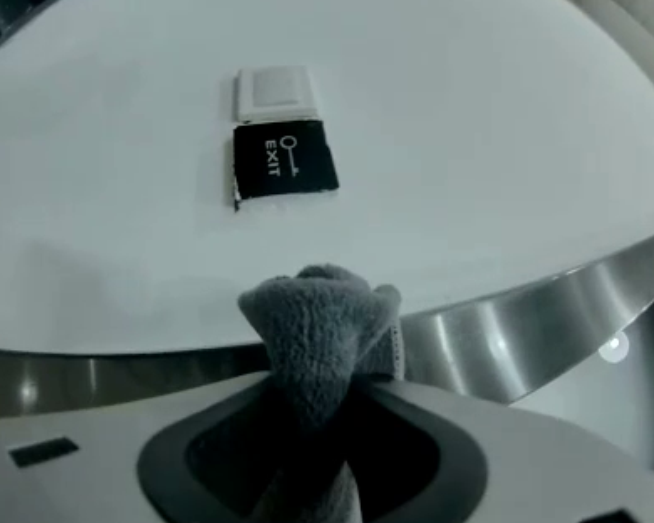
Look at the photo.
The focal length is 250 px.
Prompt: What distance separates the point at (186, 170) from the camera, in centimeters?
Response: 19.7 cm or so.

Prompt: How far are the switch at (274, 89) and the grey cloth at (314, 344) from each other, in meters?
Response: Approximately 0.261 m.

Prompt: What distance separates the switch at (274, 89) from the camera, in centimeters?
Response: About 23.0 cm from the camera.

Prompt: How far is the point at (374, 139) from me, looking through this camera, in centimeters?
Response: 22.3 cm, roughly.

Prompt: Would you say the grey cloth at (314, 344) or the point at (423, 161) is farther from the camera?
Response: The point at (423, 161), it's more distant.

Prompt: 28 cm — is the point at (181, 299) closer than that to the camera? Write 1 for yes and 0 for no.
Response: 1

